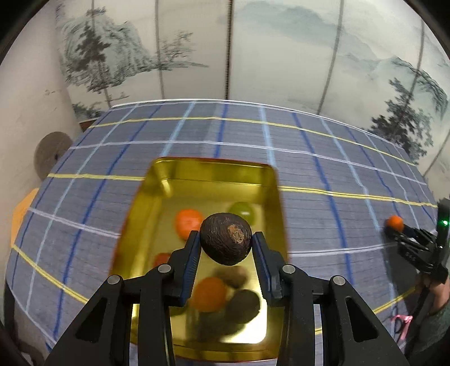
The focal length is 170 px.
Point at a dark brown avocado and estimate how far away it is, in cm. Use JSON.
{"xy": [225, 238], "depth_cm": 10.4}
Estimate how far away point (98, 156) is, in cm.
31.4
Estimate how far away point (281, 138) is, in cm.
36.6
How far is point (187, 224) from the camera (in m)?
0.19
